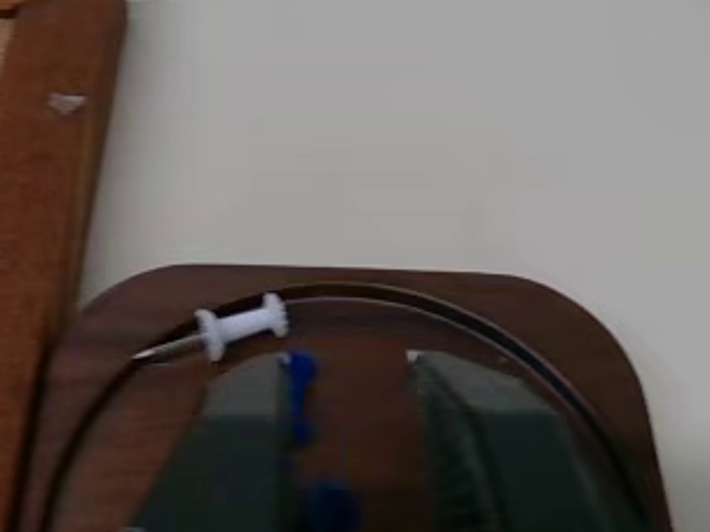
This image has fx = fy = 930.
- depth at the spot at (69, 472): 0.129 m.
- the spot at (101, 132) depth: 0.174 m.
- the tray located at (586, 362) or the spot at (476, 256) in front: The tray located at (586, 362).
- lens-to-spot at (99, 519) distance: 0.127 m.
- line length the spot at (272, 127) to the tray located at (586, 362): 0.077 m.
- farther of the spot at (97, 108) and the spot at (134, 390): The spot at (97, 108).
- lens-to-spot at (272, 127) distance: 0.184 m.
